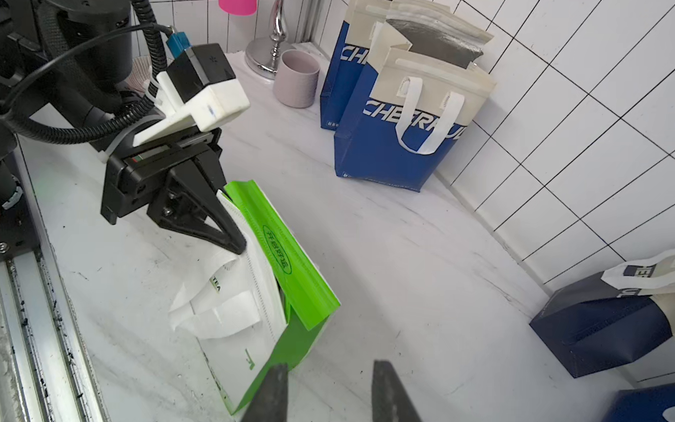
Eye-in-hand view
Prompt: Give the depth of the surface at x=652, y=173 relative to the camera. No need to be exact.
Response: 53 centimeters

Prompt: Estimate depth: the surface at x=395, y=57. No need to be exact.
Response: 51 centimeters

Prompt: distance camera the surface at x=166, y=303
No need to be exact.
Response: 47 centimeters

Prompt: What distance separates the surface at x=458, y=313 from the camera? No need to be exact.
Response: 59 centimeters

